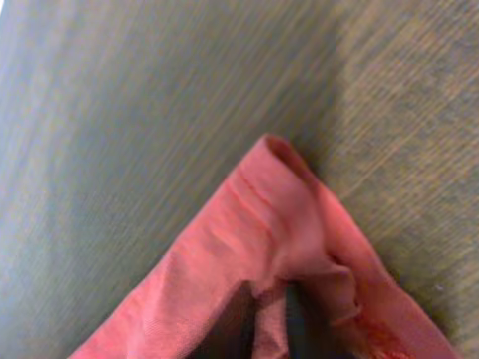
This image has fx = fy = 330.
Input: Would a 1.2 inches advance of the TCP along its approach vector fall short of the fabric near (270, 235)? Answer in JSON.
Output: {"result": false}
